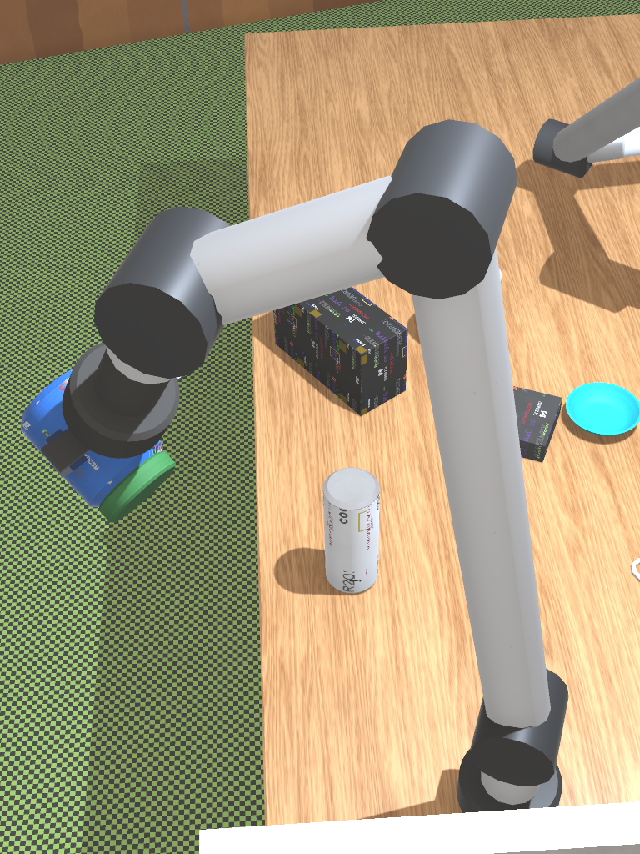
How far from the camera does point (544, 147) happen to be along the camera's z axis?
1601mm

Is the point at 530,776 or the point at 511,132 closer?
the point at 530,776

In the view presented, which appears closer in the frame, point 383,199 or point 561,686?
point 383,199

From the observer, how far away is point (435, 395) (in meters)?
0.724

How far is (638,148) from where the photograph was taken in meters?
1.599

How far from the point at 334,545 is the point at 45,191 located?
209.8 cm

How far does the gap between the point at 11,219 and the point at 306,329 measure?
1.744 meters

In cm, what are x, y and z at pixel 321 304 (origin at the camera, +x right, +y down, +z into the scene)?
(0.1, -13.9, 138.6)

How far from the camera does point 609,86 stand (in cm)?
189.9

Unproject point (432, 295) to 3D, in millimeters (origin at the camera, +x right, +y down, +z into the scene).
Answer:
(60, -70, 650)

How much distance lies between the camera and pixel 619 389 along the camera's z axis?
1388 mm

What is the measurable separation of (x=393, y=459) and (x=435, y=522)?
101 mm

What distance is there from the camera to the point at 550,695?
0.957 meters

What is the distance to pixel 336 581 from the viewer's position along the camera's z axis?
120.5 centimetres

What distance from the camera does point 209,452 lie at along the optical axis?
7.774 ft

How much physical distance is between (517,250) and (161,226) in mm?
1000

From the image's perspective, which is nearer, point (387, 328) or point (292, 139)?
point (387, 328)
